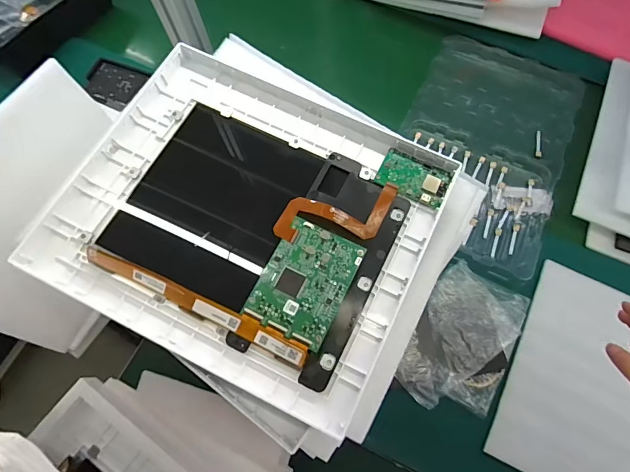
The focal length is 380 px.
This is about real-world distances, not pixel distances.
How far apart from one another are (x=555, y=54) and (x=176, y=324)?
88.2 cm

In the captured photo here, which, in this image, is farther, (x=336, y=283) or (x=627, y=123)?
(x=627, y=123)

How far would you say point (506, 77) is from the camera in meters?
0.768

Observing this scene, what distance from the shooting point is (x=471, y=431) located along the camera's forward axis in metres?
0.559

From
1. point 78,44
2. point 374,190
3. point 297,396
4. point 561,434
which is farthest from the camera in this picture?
point 78,44

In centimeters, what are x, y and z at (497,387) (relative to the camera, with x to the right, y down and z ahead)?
(28.6, 23.7, 57.5)

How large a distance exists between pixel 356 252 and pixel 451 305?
1.183 ft

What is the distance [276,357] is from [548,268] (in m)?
0.546

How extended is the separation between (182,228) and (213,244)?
0.093m

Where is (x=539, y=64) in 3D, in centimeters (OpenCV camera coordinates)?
(47.4, -35.9, 77.2)

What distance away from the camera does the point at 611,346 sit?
0.394 meters

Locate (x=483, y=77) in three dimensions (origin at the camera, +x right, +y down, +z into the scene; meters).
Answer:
(0.354, -0.331, 0.775)

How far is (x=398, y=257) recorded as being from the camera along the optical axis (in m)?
0.326

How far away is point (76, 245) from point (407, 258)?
11.33 inches

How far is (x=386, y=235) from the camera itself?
33.0cm

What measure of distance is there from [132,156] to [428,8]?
0.727 metres

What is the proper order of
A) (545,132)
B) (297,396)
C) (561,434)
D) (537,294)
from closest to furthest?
1. (297,396)
2. (561,434)
3. (537,294)
4. (545,132)

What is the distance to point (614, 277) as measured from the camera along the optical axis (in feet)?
2.093

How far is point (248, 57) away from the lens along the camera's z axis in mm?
468

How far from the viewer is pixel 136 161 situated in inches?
14.57

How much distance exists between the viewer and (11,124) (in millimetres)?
453

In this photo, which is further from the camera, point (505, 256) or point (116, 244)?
point (116, 244)

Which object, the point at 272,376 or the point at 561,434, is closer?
the point at 272,376
